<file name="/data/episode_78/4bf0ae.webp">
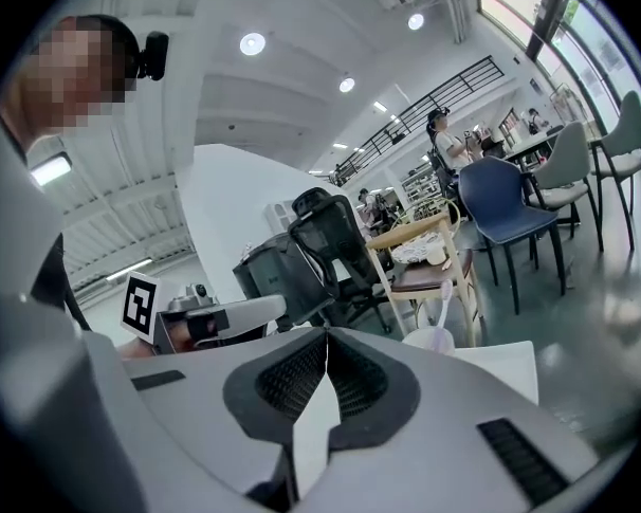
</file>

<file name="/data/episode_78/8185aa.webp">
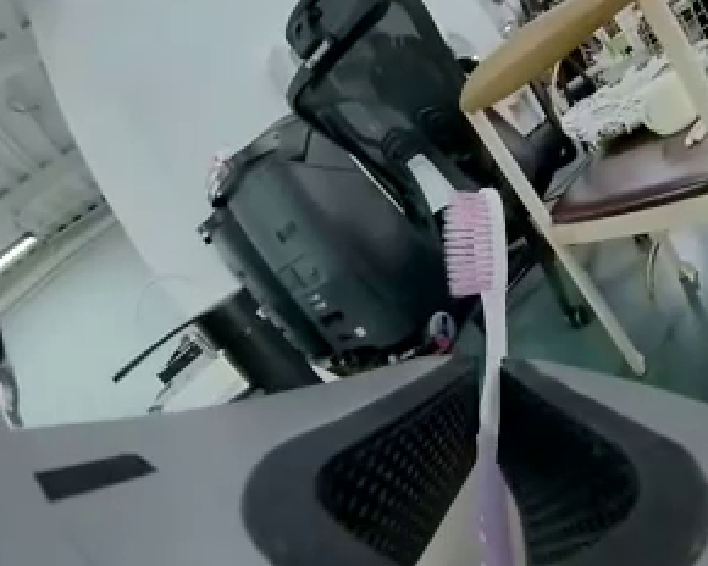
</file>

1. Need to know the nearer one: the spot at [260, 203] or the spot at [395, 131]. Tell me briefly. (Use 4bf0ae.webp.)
Should be the spot at [260, 203].
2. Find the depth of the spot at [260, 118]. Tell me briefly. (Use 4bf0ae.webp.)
Around 13.4 feet.
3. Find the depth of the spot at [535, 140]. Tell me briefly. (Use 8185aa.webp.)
Somewhere near 2.7 feet.
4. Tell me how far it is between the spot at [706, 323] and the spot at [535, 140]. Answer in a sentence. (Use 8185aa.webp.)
That's roughly 2.0 feet.
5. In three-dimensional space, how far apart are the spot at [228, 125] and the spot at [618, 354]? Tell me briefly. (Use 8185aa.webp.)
Around 8.6 feet.
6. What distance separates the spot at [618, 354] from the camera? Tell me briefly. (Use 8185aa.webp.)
2.4 feet.
